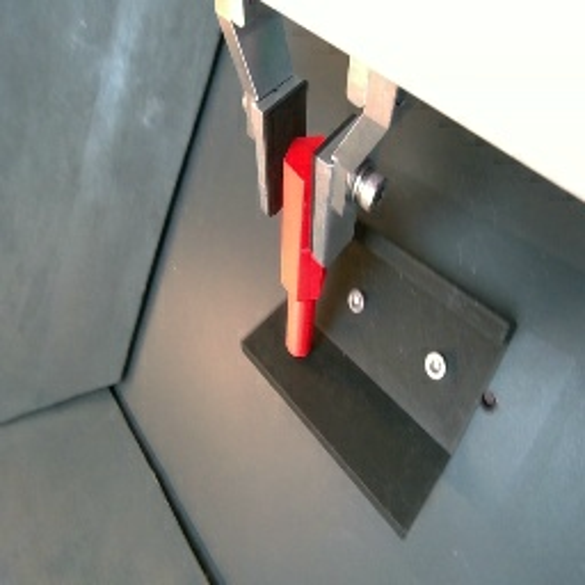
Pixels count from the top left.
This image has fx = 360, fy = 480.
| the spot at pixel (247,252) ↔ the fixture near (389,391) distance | 13.2 centimetres |
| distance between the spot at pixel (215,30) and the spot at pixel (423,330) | 24.4 centimetres |
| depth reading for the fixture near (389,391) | 19.7 centimetres |
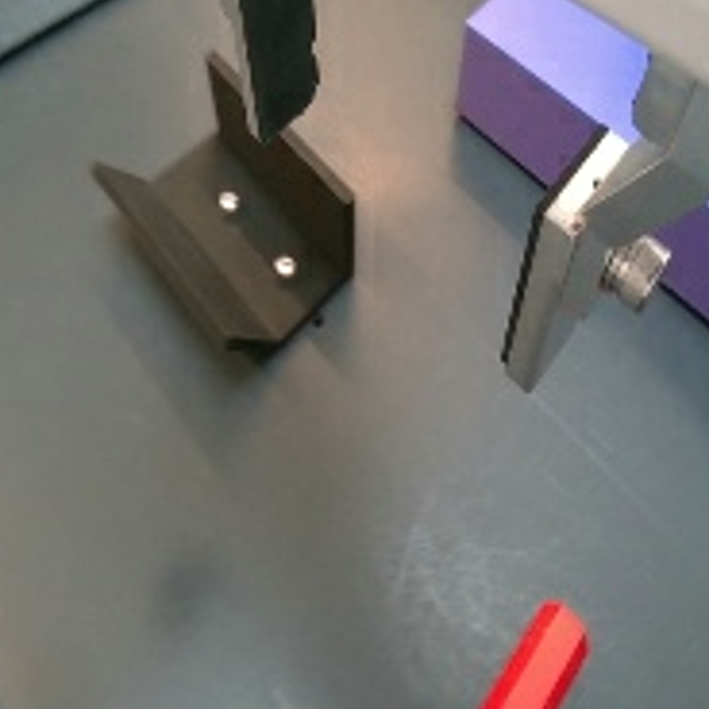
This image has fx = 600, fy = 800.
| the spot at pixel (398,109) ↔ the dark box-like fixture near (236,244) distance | 13.4 centimetres |
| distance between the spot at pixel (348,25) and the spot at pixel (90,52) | 18.3 centimetres |
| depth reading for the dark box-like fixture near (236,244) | 34.2 centimetres |
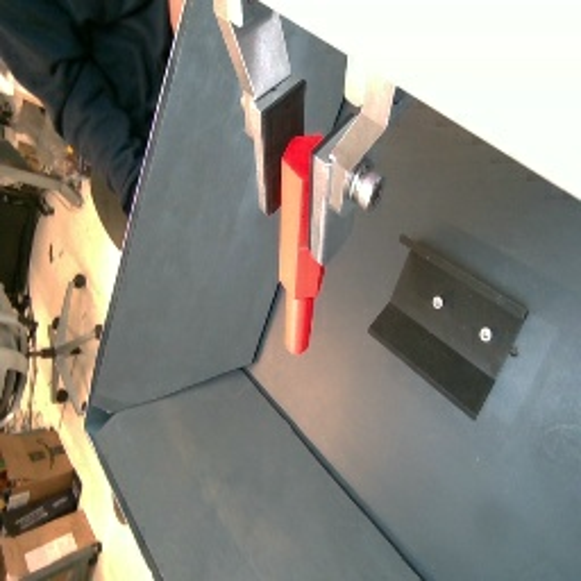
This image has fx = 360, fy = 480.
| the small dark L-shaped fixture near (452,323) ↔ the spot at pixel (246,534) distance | 29.2 centimetres |
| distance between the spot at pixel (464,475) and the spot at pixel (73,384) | 274.9 centimetres |
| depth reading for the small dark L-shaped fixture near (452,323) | 36.2 centimetres |
